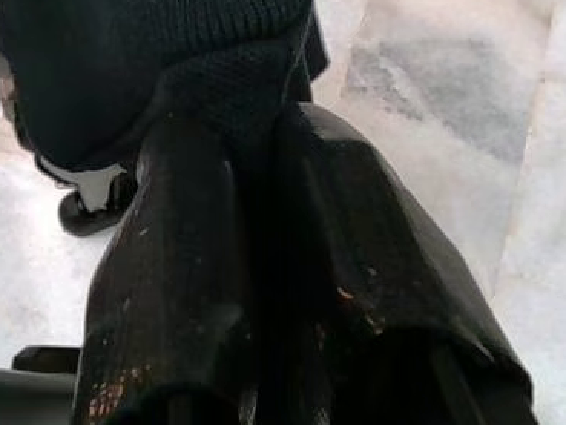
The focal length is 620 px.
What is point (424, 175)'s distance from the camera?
0.806m

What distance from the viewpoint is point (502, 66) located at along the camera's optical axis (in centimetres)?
83.4

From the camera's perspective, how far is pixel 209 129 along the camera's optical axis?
0.080 metres

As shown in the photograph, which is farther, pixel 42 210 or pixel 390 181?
pixel 42 210

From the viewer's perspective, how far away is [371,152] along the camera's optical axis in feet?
0.238

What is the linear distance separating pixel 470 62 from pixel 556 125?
131 mm

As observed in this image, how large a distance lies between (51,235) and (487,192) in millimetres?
560

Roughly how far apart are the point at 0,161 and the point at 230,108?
0.838 m

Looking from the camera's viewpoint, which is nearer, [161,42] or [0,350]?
[161,42]

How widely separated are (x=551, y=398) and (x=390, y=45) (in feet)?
1.533

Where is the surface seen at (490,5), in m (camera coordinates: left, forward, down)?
(-0.279, 0.854, -0.282)

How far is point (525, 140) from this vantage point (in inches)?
32.00

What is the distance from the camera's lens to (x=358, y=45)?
85.0cm

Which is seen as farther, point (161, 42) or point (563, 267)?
point (563, 267)

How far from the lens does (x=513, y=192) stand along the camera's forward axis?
2.620ft

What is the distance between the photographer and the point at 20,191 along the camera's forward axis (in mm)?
810

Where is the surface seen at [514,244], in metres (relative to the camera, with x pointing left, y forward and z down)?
(-0.274, 0.785, 0.036)

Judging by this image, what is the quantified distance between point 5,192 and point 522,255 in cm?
66.9

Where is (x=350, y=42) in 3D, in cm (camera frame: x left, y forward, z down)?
(-9.2, 85.2, -23.5)

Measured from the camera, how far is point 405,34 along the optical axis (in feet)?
2.785
